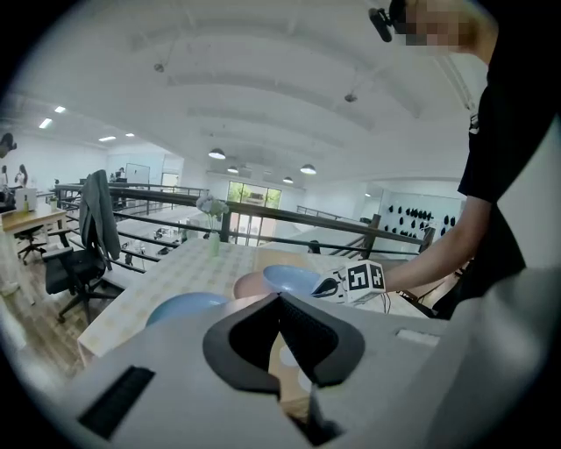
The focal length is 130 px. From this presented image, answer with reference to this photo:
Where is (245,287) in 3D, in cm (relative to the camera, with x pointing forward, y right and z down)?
(45.6, -12.3, 22.6)

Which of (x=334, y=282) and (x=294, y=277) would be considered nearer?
(x=334, y=282)

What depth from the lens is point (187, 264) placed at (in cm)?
51.4

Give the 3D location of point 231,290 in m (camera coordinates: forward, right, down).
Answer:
(0.441, -0.172, 0.236)

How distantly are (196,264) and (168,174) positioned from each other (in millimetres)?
5667

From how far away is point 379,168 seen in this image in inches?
107.02

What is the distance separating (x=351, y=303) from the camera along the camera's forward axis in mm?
252

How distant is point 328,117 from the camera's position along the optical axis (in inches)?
103.08

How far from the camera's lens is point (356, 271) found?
262mm

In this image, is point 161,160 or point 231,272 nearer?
point 231,272

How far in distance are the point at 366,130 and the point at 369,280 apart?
415.2 centimetres

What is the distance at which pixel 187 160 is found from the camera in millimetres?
4054

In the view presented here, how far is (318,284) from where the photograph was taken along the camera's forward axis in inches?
14.17

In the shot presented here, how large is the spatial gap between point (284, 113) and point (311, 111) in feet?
2.228

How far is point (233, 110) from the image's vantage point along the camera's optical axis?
273.8 cm

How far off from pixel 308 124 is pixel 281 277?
3928 mm

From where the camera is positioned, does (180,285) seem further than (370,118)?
No

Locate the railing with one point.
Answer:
[166, 194]
